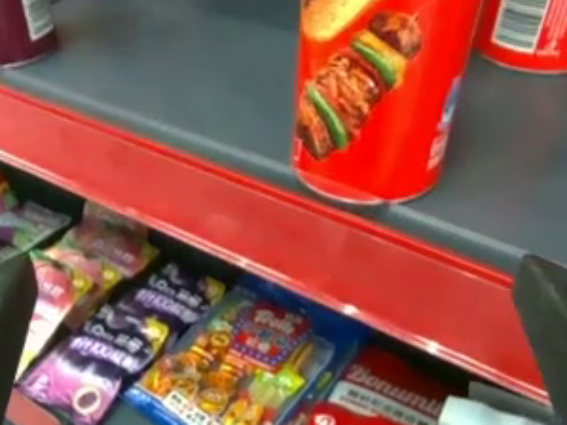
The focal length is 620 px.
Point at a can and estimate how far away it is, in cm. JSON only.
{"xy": [387, 4], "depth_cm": 19.7}
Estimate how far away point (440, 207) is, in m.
0.256
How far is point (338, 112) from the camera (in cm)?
22.9
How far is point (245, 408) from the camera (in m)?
0.651
